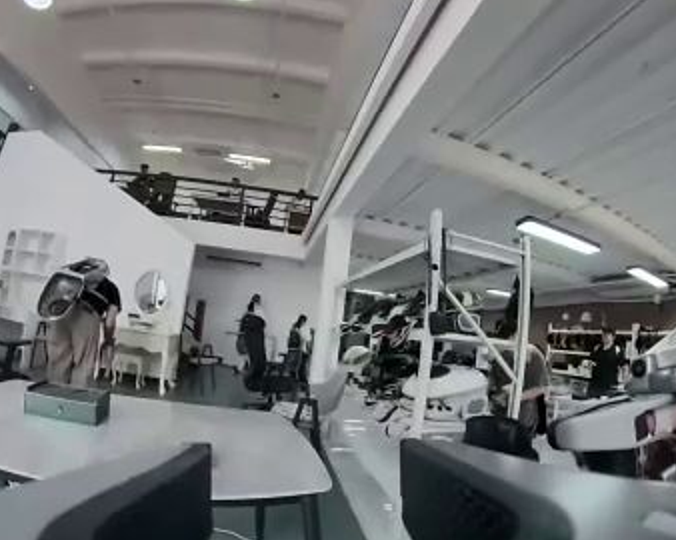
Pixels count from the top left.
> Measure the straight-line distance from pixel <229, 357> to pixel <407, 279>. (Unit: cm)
409
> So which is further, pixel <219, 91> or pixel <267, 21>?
pixel <219, 91>
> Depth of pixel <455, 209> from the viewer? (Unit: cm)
350
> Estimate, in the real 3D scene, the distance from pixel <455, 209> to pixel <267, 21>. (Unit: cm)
480
